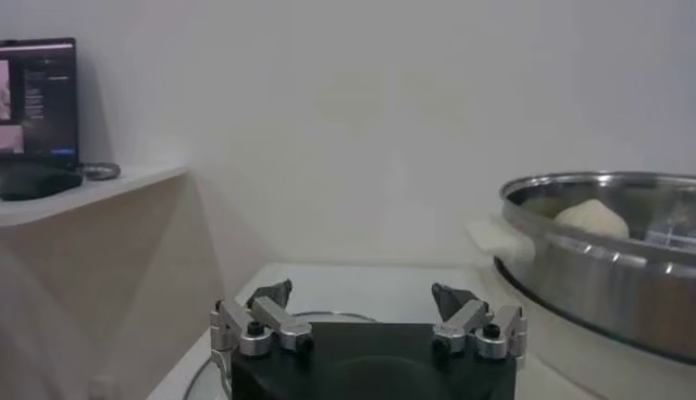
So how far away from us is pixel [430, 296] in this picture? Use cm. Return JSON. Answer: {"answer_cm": 58.2}
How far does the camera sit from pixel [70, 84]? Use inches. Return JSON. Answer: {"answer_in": 28.1}
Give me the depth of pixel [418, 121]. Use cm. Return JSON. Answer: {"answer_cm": 64.6}
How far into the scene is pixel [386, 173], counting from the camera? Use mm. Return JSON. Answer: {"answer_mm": 674}
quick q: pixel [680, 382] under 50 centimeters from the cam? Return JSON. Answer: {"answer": true}
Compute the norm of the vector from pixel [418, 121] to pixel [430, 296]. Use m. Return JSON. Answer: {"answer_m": 0.305}
